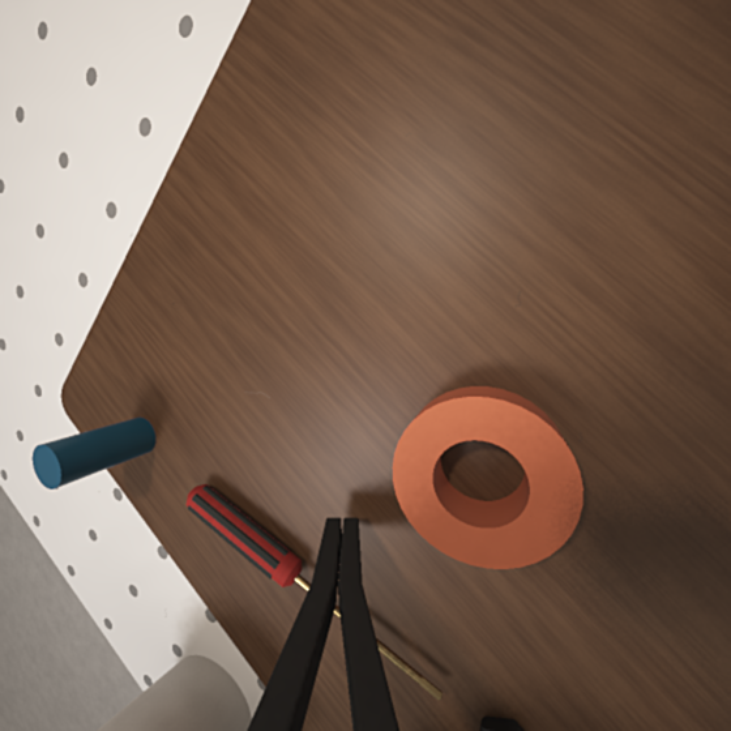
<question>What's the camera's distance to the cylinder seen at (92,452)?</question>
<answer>17.0 centimetres</answer>
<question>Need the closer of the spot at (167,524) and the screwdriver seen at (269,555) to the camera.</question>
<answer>the screwdriver seen at (269,555)</answer>
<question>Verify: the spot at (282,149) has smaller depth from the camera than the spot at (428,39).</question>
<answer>nope</answer>
